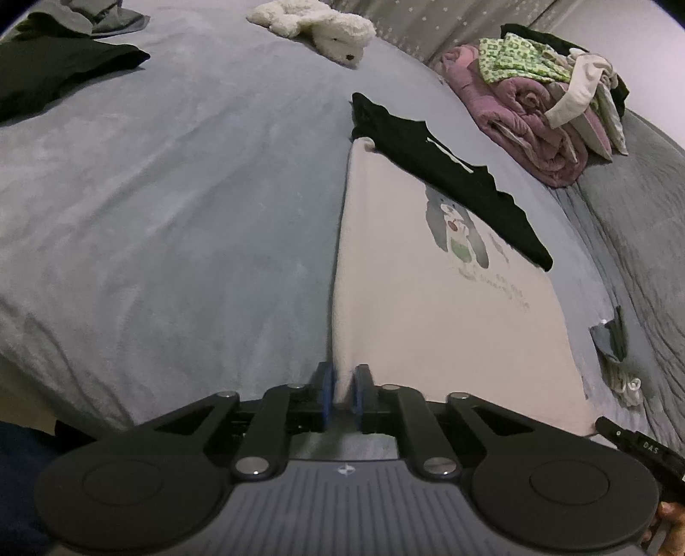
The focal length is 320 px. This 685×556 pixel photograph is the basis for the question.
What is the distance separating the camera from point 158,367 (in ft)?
0.42

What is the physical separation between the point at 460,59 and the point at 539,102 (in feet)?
3.81

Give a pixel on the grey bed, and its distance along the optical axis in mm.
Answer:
[171, 205], 171 mm

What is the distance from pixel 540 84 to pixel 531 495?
1.29 metres

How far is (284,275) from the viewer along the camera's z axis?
194 millimetres

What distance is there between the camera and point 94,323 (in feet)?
0.38

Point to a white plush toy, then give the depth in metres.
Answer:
[317, 30], 0.477 metres

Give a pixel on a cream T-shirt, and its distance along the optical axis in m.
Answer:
(427,320), 0.235 m

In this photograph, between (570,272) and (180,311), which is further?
(570,272)

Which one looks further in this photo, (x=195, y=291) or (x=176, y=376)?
(x=195, y=291)

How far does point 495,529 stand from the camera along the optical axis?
0.04m

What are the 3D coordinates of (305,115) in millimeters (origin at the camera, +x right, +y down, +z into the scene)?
(-45, -203, 317)

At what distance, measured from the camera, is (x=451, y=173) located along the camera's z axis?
42.0 cm

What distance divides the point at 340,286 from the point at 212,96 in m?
0.23

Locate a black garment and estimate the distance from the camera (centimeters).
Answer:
[449,179], 39.1 centimeters

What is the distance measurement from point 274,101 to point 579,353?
57.4 cm

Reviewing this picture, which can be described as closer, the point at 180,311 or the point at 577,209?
the point at 180,311

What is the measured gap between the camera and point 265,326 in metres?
0.17

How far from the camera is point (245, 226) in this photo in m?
0.20

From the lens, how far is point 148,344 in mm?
129

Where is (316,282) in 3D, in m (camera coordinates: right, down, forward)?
(-0.019, -0.009, 0.205)
